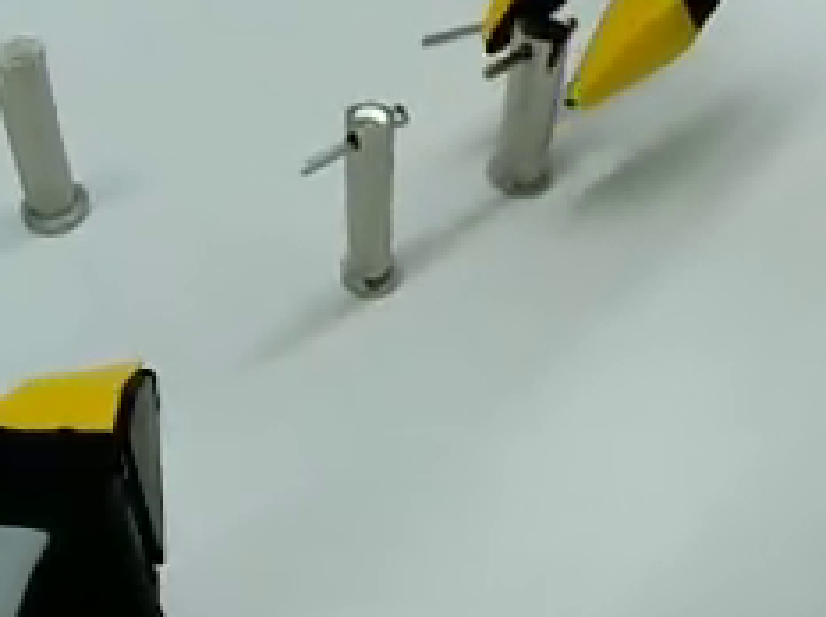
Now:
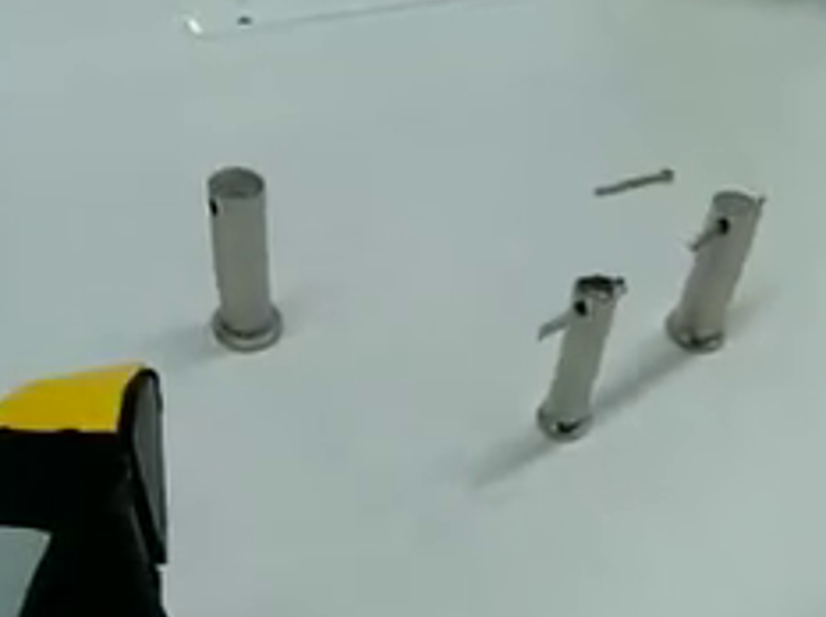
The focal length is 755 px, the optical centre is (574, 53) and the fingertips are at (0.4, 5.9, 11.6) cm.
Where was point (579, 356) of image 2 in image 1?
[368, 198]
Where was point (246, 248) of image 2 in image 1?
[36, 124]
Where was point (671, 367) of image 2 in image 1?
[490, 213]
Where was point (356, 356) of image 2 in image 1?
[163, 230]
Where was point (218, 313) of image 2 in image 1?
[24, 200]
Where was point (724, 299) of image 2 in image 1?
[544, 138]
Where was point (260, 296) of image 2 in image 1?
[59, 174]
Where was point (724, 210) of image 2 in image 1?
[527, 35]
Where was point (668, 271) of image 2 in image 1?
[490, 116]
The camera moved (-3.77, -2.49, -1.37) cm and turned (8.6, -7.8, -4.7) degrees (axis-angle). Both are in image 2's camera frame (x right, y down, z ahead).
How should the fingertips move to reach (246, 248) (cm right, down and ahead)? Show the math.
In image 1: (36, 124)
Lens distortion: too large to triangulate
Depth ~ 22.3 cm
Right of the camera ~ -10.7 cm
Down from the camera ~ 6.3 cm
From the fingertips = (right, down, depth) - fingertips = (-10.7, 6.3, 22.3) - (0.4, 5.9, 11.6) = (-11.1, 0.4, 10.7) cm
Would the fingertips close on that exact spot? no
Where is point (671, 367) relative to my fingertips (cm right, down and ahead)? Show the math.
In image 1: (490, 213)
Lens distortion: too large to triangulate
Depth ~ 27.1 cm
Right of the camera ~ 3.7 cm
Down from the camera ~ 12.0 cm
From the fingertips = (right, down, depth) - fingertips = (3.7, 12.0, 27.1) - (0.4, 5.9, 11.6) = (3.3, 6.1, 15.5) cm
Would the fingertips close on that exact spot? no
